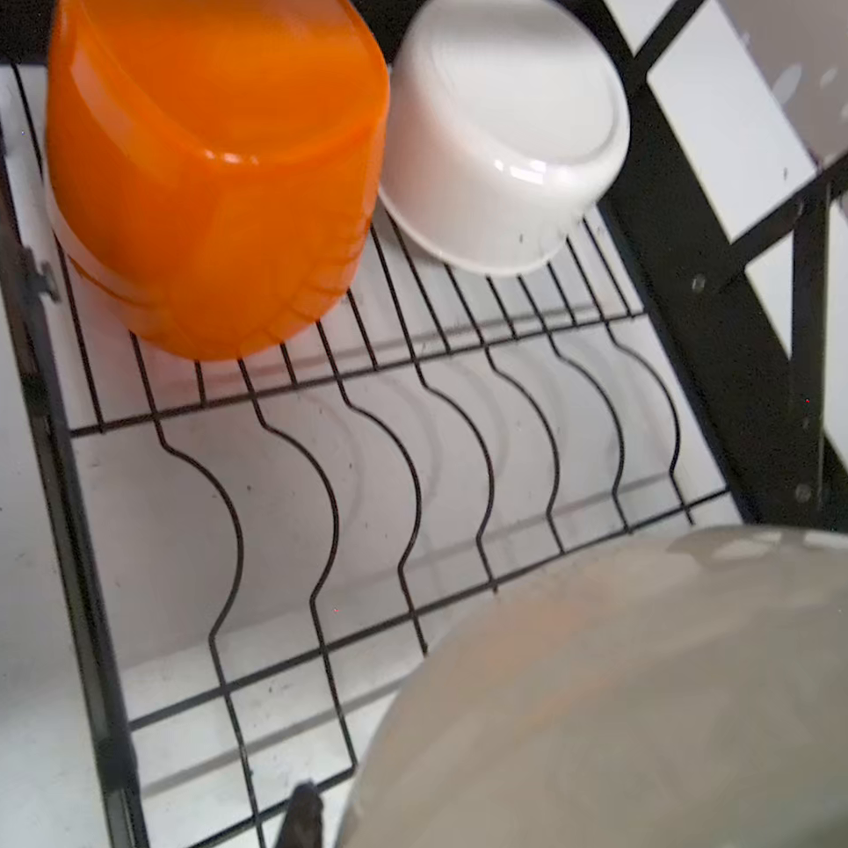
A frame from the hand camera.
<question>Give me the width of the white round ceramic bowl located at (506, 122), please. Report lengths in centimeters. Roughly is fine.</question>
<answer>Around 9 centimeters</answer>
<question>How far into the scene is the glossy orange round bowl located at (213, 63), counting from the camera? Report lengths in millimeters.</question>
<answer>Around 159 millimeters</answer>
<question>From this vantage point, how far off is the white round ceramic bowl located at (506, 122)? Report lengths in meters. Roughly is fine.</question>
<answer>Around 0.22 meters</answer>
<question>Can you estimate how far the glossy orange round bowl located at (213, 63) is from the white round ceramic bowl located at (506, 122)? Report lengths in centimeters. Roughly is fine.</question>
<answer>Around 12 centimeters</answer>
